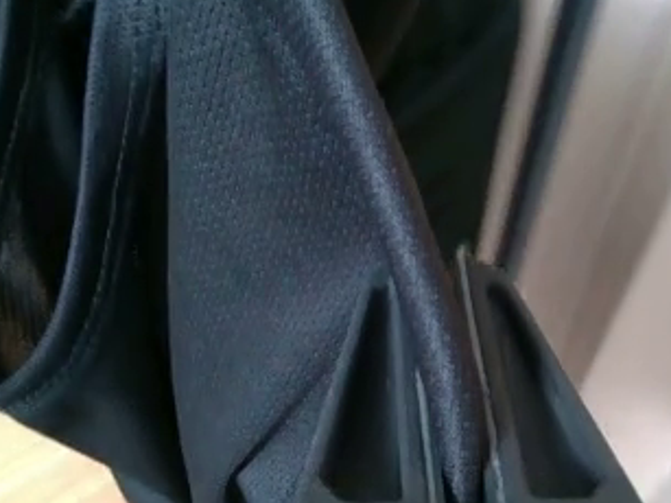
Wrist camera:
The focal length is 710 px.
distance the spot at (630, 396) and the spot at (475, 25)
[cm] Around 44.6 centimetres.
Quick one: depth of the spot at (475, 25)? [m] 0.566 metres.
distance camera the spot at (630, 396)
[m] Close to 0.756 metres.
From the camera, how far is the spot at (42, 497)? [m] I'd say 1.172 metres.
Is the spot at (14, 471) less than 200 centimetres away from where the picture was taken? Yes.
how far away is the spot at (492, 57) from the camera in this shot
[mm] I'd say 588 millimetres.
